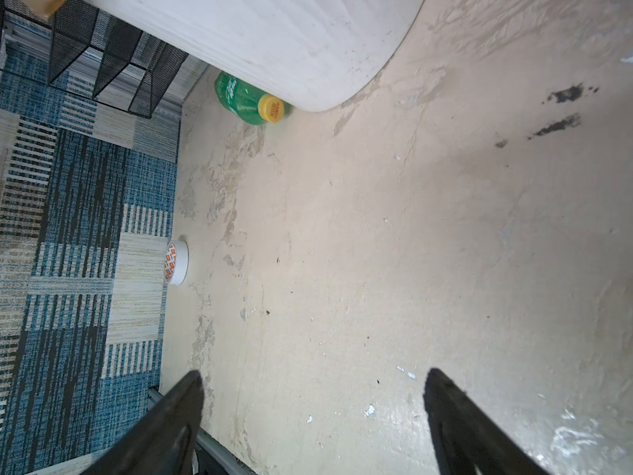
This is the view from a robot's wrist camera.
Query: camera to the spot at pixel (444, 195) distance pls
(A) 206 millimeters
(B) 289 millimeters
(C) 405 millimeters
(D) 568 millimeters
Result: A
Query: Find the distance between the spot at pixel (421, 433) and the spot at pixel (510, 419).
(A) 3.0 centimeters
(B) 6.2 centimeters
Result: B
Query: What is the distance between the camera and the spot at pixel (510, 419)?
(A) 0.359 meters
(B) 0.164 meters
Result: B
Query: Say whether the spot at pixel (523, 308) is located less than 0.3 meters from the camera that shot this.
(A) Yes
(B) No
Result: A
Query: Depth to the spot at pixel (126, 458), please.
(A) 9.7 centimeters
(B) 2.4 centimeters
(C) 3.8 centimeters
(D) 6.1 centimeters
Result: D
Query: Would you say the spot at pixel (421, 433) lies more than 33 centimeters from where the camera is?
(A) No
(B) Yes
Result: A
